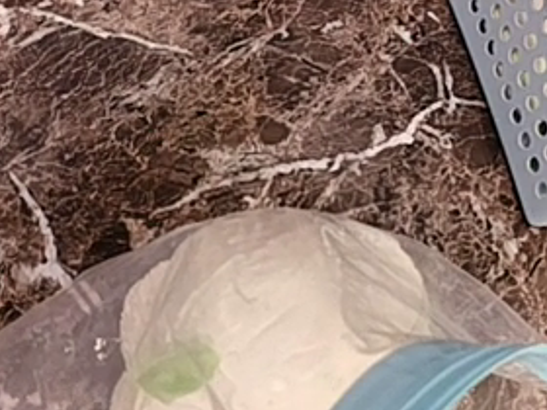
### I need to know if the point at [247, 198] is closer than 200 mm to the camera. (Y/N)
N

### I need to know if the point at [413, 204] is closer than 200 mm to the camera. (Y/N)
N

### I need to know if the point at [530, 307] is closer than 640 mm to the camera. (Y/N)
Y

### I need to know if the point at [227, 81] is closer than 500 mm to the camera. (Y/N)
Y

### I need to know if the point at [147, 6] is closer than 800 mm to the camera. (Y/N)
Y

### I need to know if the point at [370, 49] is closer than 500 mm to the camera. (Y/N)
Y

